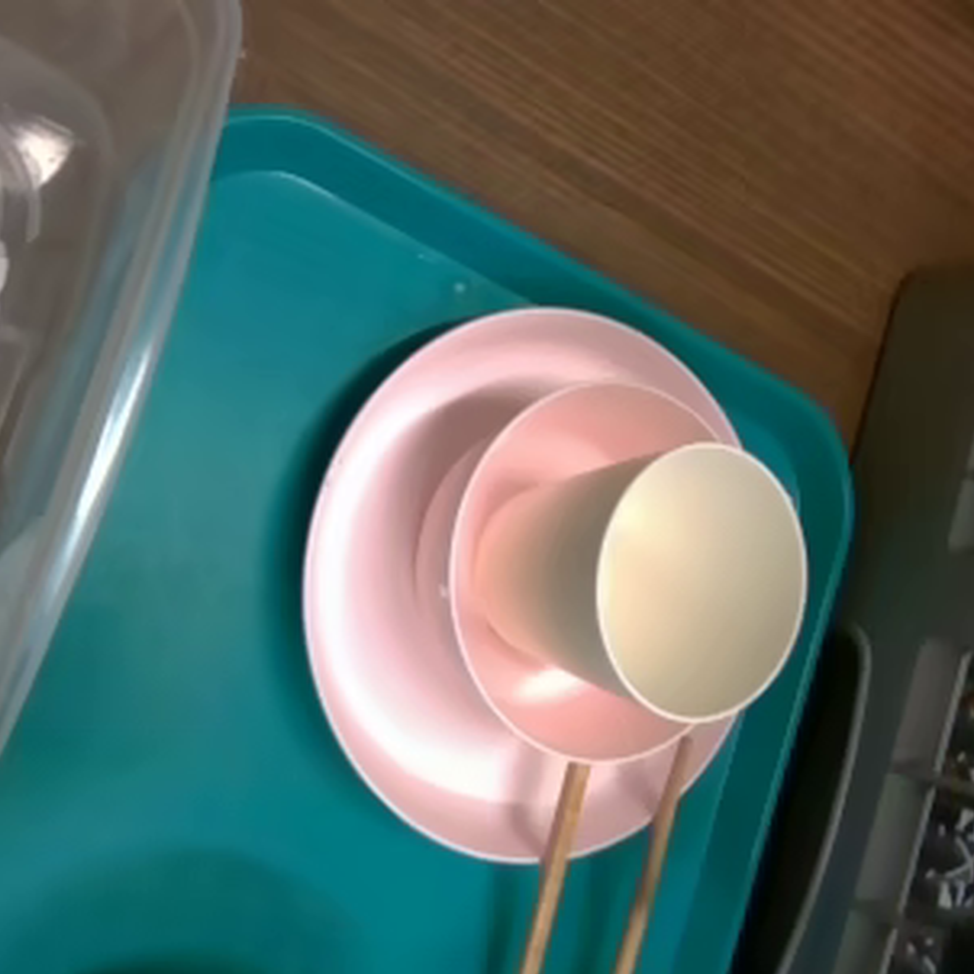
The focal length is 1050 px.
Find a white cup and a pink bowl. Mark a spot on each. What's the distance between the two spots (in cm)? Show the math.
White cup: at (640, 582), depth ~ 28.0 cm
Pink bowl: at (604, 424), depth ~ 33.5 cm
Difference across the image ~ 5.1 cm
Depth difference = 33.5 - 28.0 = 5.5 cm
Distance = sqrt(difference across the image**2 + depth difference**2) = sqrt(5.1**2 + 5.5**2) = 7.5 cm
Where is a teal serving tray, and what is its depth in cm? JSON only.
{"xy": [172, 856], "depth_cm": 31.9}
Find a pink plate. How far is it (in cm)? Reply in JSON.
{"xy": [440, 756], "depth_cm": 35.1}
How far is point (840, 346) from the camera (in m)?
0.443
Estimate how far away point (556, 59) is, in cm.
37.0
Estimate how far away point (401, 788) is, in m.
0.337
